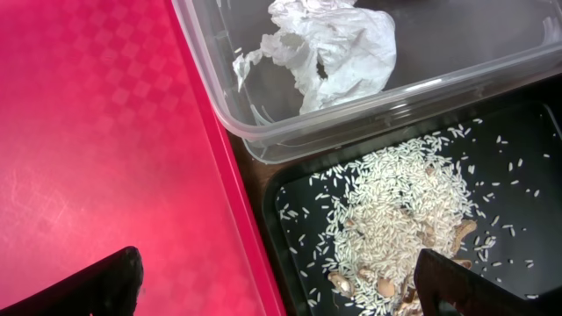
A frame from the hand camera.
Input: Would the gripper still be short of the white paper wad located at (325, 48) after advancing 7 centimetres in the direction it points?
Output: yes
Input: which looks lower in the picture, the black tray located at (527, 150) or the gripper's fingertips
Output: In the picture, the gripper's fingertips appear lower than the black tray located at (527, 150).
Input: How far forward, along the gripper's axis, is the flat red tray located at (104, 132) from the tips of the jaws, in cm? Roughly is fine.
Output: Looks like 14 centimetres.
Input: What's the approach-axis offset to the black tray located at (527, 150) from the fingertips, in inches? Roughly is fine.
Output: 6 inches or so.
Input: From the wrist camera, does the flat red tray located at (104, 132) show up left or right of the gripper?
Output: Confirmed: left.
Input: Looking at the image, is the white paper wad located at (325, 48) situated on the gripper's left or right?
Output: For the white paper wad located at (325, 48), it's right.
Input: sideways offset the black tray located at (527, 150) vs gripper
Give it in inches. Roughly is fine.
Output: Approximately 8 inches right.
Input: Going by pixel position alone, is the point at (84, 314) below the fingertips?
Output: Yes.
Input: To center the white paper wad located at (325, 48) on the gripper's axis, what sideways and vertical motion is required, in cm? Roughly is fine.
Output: The alignment correction needed for the white paper wad located at (325, 48) in the gripper's own frame is 3 centimetres right and 6 centimetres up.
